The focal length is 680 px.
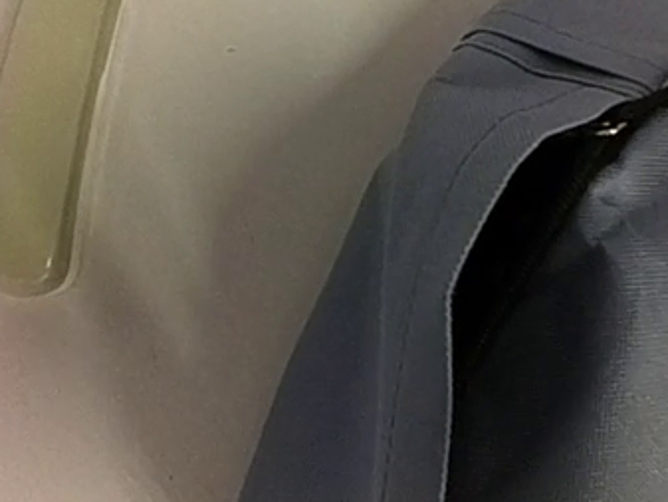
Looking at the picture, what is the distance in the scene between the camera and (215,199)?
22.2 centimetres

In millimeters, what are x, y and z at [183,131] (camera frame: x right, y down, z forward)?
(-51, -39, 220)

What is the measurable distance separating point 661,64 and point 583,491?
11.4cm

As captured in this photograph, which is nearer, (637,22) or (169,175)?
(637,22)

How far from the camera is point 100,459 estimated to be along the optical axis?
8.25 inches

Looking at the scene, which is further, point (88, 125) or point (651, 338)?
point (88, 125)

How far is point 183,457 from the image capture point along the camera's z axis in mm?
216

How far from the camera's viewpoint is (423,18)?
242mm

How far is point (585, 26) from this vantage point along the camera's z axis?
0.176 meters

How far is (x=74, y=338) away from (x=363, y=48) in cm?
14.2

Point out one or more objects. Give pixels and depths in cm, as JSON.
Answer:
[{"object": "pale green oblong case", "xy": [48, 112], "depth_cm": 17.2}]

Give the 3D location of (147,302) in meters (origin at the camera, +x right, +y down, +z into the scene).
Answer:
(-0.061, 0.017, 0.215)

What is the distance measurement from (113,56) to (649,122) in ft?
0.552

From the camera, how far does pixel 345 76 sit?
0.769ft

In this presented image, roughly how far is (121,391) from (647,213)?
0.167 m

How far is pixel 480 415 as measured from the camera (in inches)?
6.32

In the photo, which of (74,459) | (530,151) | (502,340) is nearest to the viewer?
(530,151)

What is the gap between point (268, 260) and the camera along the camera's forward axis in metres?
0.226
